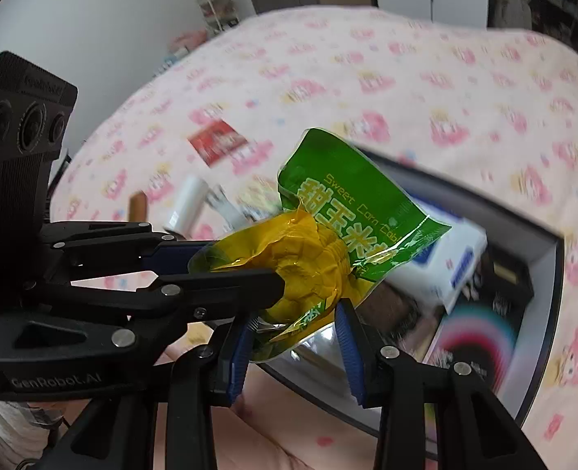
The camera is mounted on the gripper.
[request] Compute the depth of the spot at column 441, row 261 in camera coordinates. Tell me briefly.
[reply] I'd estimate 20.7 centimetres.
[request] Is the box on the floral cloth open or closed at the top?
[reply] Open at the top.
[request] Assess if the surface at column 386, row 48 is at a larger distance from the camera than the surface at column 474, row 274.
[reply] Yes.
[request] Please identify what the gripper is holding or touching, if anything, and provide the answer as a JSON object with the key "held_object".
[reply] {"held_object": "crumpled green and yellow plastic wrapper"}
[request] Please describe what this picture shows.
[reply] A black robotic gripper holds a crumpled green and yellow wrapper above a box of assorted items on a surface covered with a pink floral cloth.
